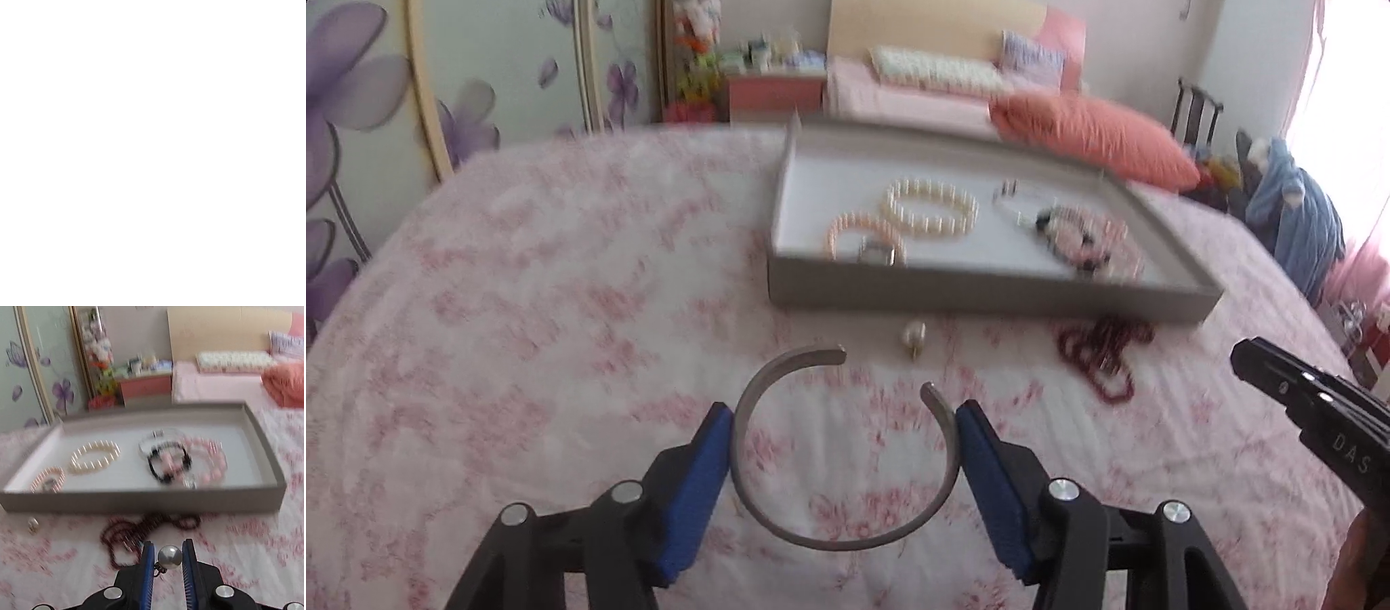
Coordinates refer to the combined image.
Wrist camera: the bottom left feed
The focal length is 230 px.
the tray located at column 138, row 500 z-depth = 20.6 centimeters
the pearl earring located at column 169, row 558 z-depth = 11.1 centimeters
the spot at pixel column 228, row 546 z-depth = 17.6 centimeters
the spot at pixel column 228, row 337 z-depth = 186.7 centimeters
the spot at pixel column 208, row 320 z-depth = 181.7 centimeters
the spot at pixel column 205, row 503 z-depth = 19.8 centimeters
